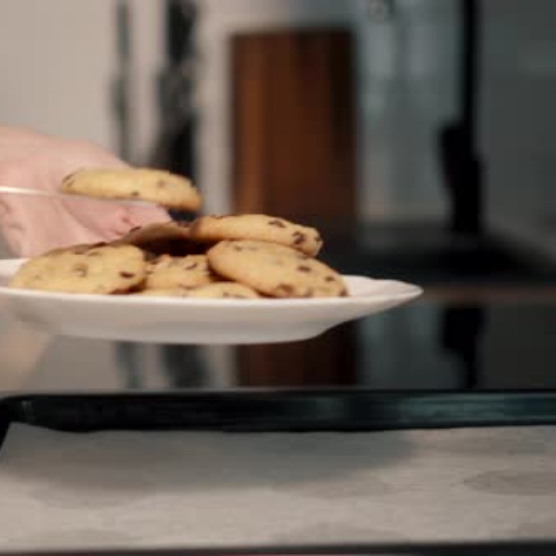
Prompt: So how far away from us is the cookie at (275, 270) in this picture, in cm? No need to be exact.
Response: ~87 cm

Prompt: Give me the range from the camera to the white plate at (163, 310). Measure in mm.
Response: ~821 mm

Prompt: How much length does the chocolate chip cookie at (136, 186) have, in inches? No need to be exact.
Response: ~3 in

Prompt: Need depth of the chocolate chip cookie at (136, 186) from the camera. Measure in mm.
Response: ~957 mm

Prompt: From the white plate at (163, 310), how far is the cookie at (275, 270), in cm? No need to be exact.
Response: ~8 cm

